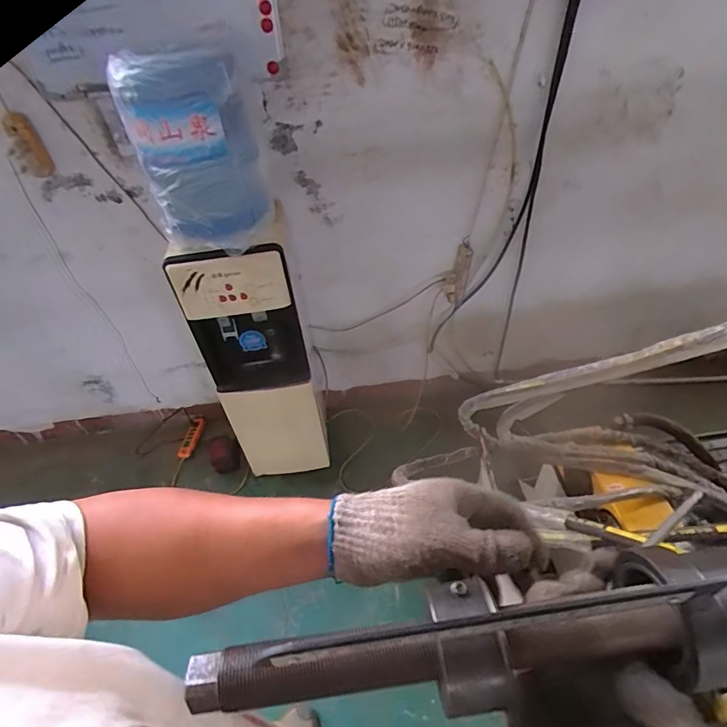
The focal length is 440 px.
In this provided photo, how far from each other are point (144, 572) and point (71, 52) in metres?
1.320

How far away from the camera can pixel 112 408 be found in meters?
1.889

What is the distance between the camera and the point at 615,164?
4.460ft

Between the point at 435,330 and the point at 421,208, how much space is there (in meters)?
0.465

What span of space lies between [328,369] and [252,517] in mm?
1482

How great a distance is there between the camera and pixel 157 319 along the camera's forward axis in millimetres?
1543

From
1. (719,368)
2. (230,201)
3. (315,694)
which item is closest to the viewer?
(315,694)

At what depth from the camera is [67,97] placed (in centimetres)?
111.2

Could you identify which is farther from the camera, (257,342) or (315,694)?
(257,342)

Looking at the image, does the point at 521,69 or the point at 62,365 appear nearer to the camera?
the point at 521,69

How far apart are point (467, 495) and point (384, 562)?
0.084 m

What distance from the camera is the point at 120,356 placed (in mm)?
1695

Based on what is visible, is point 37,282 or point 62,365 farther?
point 62,365

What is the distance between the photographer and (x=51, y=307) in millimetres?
1528

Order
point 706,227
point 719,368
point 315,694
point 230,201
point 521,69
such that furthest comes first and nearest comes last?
point 719,368, point 706,227, point 521,69, point 230,201, point 315,694

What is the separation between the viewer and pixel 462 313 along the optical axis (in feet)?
5.537

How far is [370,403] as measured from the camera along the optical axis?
1.926 meters

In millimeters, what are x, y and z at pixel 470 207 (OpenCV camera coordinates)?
(337, -488, 1390)

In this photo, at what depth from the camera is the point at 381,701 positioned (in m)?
1.249

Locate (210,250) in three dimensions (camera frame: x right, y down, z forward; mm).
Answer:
(-374, -277, 1086)

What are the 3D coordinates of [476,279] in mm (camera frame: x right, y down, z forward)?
(402, -298, 1574)

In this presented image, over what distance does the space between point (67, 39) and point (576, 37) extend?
1.240m

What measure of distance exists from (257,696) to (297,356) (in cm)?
124.2
